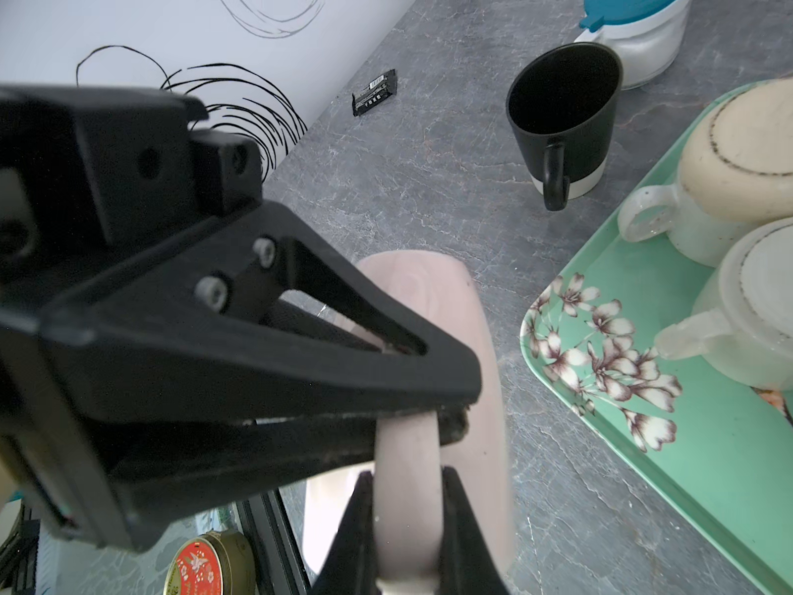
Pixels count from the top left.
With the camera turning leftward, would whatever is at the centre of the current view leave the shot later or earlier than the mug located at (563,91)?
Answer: later
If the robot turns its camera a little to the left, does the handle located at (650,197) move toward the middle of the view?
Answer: no
